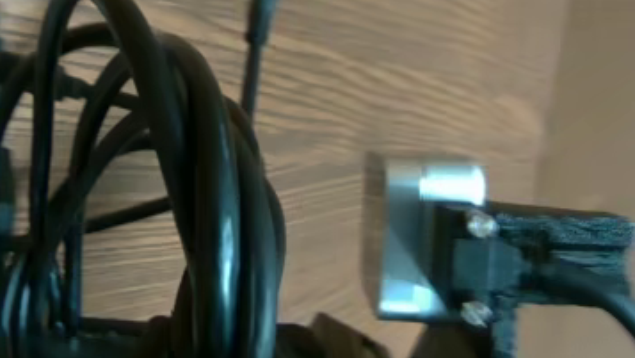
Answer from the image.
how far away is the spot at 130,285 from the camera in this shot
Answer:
about 26.2 centimeters
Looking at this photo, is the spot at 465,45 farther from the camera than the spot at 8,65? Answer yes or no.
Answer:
yes
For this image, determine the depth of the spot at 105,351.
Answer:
about 15.4 centimeters
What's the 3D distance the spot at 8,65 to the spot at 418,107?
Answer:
about 36.5 centimeters
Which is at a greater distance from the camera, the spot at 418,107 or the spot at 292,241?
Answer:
the spot at 418,107
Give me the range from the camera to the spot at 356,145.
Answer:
about 41.7 centimeters
